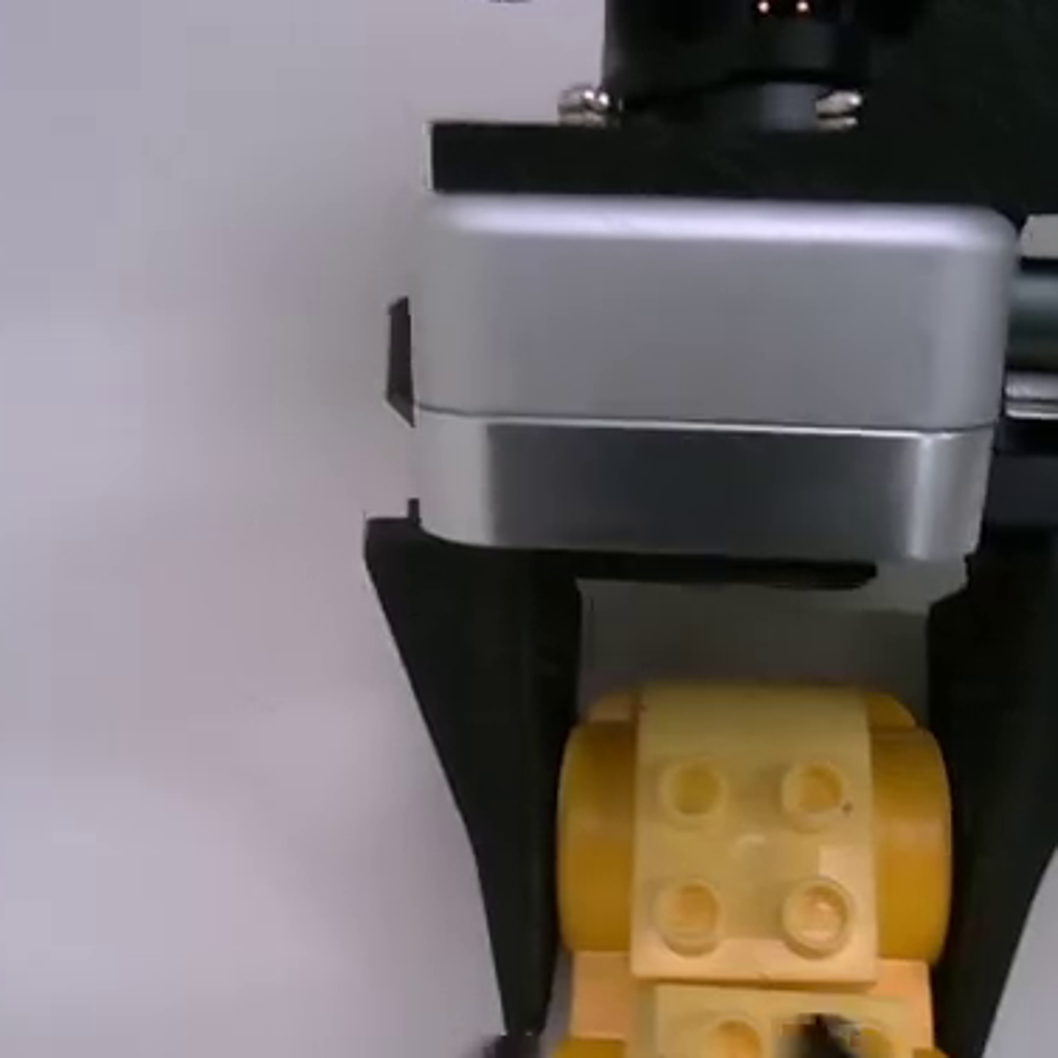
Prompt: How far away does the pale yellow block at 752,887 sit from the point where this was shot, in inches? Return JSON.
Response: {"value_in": 5.7}

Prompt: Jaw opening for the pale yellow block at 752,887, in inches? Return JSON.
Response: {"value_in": 1.2}

